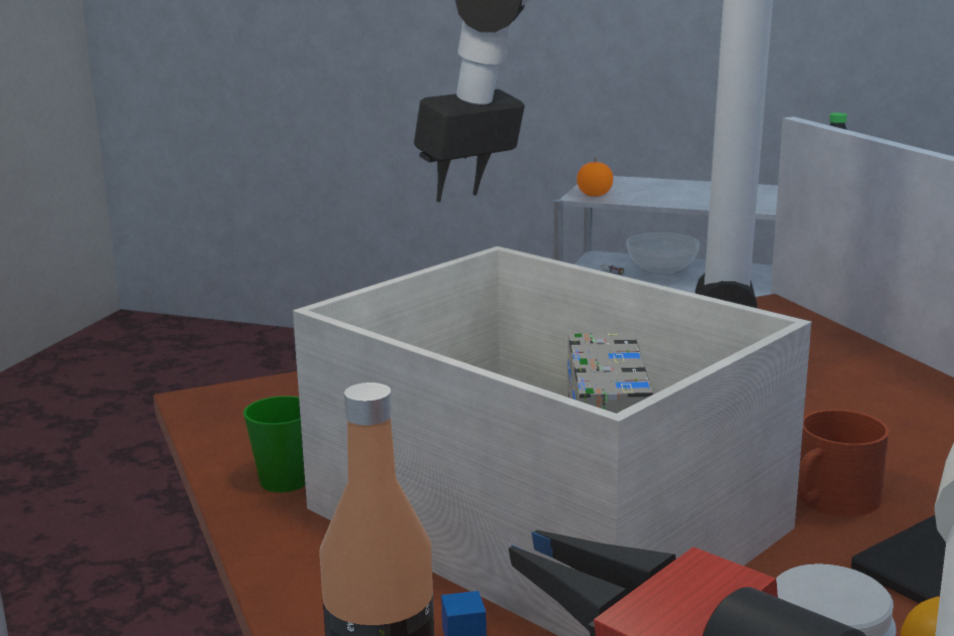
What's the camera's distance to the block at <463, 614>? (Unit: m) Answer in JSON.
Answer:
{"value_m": 1.00}
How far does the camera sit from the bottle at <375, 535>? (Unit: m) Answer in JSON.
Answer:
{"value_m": 0.77}
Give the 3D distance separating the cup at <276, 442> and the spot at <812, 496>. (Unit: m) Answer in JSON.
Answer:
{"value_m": 0.56}
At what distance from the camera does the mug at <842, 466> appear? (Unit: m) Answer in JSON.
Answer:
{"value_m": 1.20}
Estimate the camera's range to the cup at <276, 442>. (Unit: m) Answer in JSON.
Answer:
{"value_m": 1.25}
